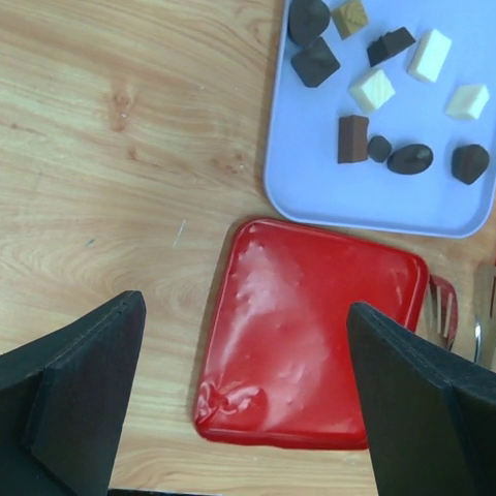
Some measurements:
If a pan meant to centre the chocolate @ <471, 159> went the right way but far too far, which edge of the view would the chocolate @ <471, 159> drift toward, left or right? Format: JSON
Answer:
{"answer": "left"}
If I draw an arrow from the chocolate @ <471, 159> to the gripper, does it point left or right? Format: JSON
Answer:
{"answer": "left"}
